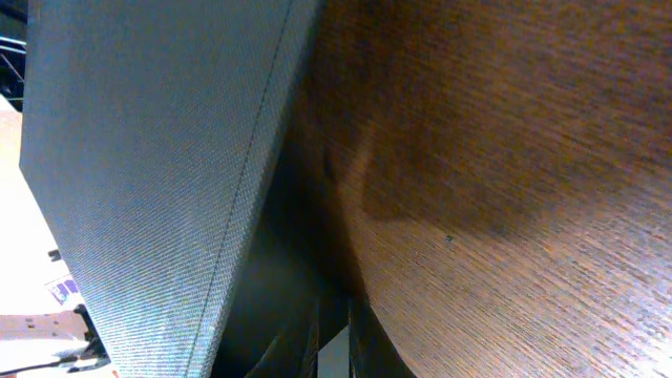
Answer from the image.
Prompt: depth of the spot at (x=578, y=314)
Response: roughly 76 millimeters

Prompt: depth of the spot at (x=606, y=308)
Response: roughly 70 millimeters

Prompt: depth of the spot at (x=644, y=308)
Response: roughly 65 millimeters

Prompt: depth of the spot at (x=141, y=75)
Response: roughly 105 millimeters

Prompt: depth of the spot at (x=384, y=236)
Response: roughly 114 millimeters

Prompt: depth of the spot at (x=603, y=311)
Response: roughly 71 millimeters

